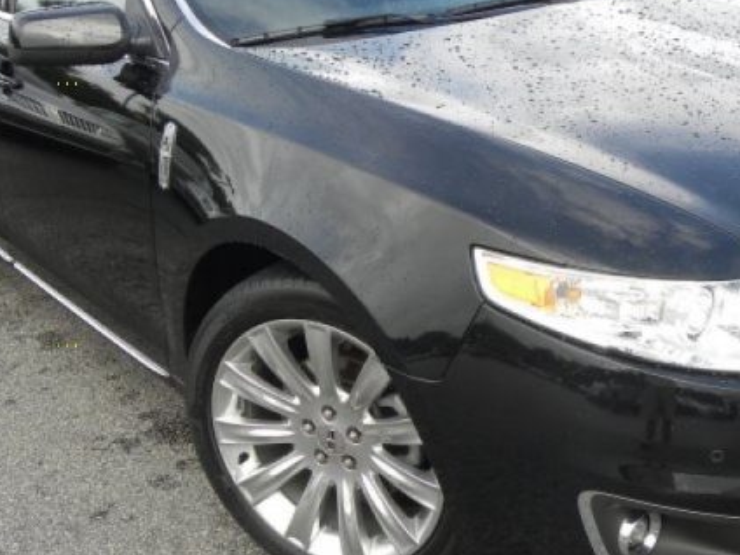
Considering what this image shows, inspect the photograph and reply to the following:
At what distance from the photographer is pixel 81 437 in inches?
130

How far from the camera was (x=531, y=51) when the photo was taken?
2728 millimetres

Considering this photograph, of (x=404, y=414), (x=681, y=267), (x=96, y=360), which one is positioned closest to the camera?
(x=681, y=267)

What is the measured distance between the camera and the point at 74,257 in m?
3.29

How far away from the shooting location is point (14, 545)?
279 centimetres

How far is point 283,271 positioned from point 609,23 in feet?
4.05

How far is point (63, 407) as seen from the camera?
3.49 m

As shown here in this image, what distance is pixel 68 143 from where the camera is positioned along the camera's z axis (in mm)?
3088

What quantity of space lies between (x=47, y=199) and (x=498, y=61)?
1.48m

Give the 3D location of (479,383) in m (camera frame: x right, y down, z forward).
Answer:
(0.20, 0.19, 2.03)

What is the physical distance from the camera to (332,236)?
2.23 meters

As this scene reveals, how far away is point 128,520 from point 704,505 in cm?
154

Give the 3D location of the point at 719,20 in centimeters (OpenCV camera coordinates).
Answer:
(100, -74, 311)

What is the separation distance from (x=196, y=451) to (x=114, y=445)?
0.48 metres

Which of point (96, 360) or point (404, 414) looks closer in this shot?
point (404, 414)

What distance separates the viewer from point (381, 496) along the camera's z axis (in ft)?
7.82

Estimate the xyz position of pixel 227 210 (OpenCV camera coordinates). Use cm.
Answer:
(-32, -15, 248)

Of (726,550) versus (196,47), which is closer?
(726,550)

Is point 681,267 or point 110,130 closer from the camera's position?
point 681,267

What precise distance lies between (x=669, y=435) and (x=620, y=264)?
0.31m

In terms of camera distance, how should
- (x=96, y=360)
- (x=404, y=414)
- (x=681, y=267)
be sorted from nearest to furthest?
1. (x=681, y=267)
2. (x=404, y=414)
3. (x=96, y=360)

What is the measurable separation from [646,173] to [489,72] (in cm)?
60

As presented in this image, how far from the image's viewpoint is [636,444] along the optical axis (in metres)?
1.91
